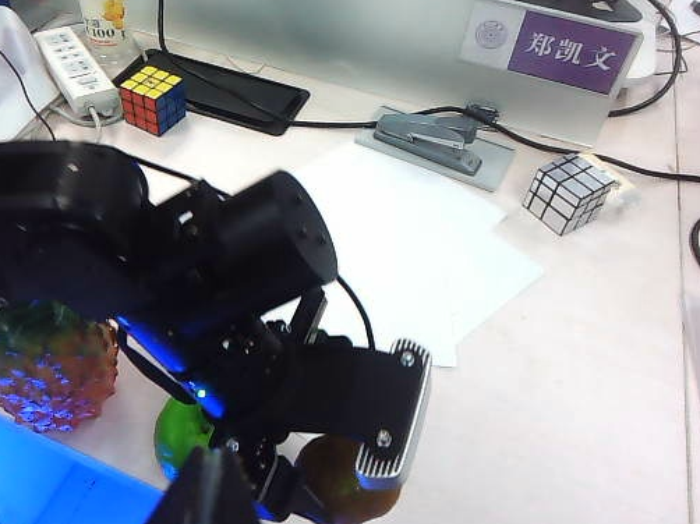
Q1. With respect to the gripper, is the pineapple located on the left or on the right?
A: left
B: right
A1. A: left

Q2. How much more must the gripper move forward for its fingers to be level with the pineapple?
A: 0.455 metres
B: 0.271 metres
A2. B: 0.271 metres

